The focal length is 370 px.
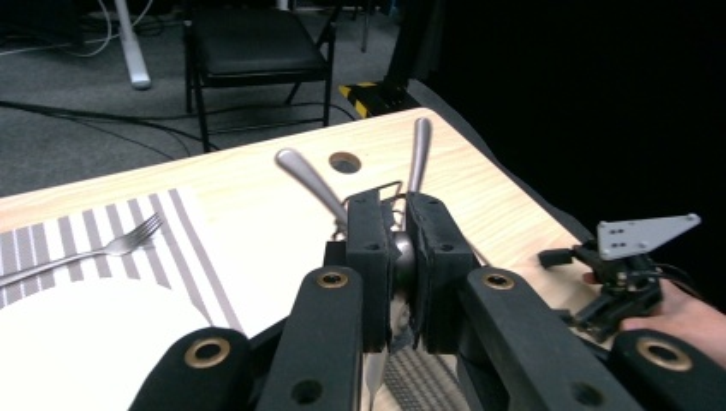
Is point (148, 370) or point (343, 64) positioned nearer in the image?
point (148, 370)

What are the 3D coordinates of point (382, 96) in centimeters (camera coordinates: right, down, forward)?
(9.2, -52.0, 177.2)

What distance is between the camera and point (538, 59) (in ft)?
3.994

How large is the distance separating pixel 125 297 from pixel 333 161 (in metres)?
0.317

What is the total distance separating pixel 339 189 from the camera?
52.0 cm

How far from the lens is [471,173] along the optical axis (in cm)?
60.4

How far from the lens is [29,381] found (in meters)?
0.295

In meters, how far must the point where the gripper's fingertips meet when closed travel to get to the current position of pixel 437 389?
0.308

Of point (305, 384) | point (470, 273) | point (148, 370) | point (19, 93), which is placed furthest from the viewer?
point (19, 93)

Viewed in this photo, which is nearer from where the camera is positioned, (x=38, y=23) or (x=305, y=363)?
(x=305, y=363)

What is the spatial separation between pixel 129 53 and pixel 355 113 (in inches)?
40.92

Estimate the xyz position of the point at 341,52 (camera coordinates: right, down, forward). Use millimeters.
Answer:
(-125, -883, 2133)

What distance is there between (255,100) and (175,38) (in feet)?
2.216

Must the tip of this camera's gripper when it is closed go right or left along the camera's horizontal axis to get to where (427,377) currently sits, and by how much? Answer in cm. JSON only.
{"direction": "right", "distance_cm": 5.4}

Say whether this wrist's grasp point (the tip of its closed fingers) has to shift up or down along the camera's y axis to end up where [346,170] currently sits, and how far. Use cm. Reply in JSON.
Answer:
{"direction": "up", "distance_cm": 6.0}

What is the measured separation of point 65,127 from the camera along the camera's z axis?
53.07 inches

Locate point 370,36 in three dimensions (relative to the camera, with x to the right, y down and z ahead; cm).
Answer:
(4.7, -106.9, 234.3)

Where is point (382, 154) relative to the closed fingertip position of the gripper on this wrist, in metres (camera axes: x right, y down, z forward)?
(0.021, -0.088, 0.475)

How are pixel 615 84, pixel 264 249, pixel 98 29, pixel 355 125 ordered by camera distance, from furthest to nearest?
1. pixel 98 29
2. pixel 615 84
3. pixel 355 125
4. pixel 264 249

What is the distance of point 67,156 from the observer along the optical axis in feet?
4.145

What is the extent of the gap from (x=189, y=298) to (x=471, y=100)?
1.411m

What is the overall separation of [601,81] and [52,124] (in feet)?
6.062

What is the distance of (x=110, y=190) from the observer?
44.1cm

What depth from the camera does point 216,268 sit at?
40.2 centimetres

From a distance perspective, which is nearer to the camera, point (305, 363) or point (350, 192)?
point (305, 363)

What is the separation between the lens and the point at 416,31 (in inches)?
61.37

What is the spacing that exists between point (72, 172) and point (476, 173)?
1.307 meters
